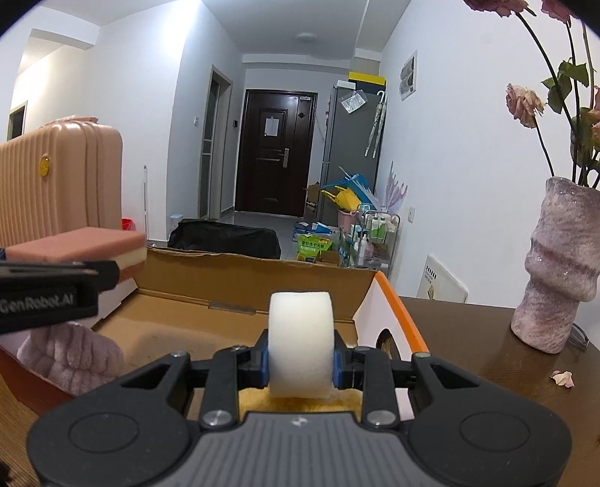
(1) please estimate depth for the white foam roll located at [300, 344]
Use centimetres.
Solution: I'd estimate 11.2cm.
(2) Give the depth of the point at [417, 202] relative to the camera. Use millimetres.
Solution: Looks like 1492mm.
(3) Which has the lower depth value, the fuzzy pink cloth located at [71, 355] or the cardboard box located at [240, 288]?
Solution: The fuzzy pink cloth is closest.
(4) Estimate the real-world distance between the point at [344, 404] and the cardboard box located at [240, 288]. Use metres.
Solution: approx 0.211m
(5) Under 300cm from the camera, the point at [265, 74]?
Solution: No.
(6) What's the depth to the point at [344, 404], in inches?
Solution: The depth is 5.2in.
